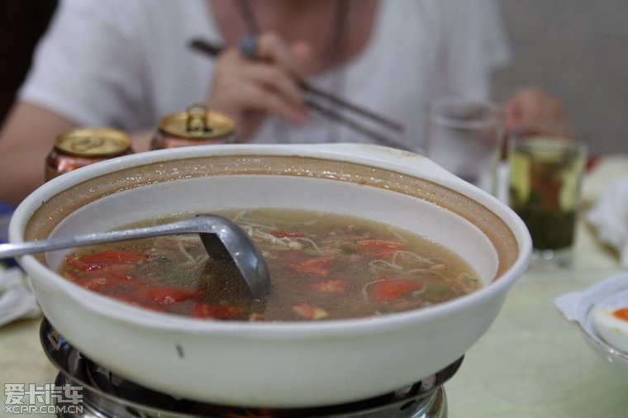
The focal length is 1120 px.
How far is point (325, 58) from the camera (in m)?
1.376
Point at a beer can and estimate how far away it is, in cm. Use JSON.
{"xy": [85, 149], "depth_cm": 75.2}
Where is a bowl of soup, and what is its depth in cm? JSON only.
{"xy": [324, 259], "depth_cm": 64.2}
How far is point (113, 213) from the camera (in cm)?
64.4
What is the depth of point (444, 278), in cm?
62.5
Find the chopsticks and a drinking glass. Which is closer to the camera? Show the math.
Chopsticks: pixel (330, 98), depth ≈ 114.3 cm
Drinking glass: pixel (548, 192), depth ≈ 91.7 cm
Comparison: 91.7 < 114.3
Closer: drinking glass
